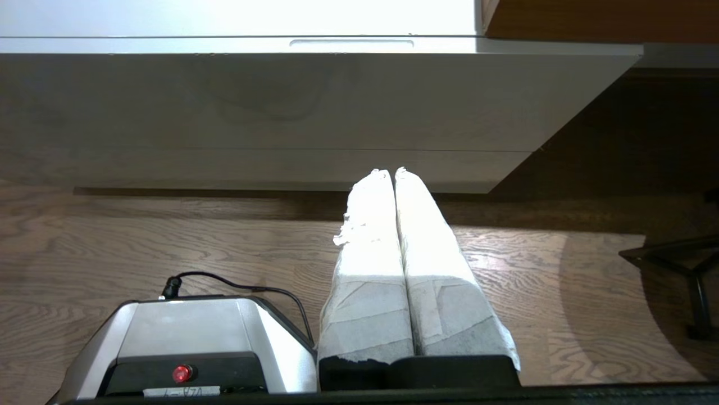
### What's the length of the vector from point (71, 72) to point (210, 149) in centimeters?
about 23.5 cm

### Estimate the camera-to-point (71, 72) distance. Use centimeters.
about 38.5 cm

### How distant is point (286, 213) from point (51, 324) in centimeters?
about 64.5 cm

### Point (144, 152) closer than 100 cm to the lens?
yes

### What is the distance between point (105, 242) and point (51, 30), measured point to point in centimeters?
about 71.4 cm

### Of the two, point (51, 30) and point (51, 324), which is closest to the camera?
point (51, 30)

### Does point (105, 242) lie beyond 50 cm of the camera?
yes

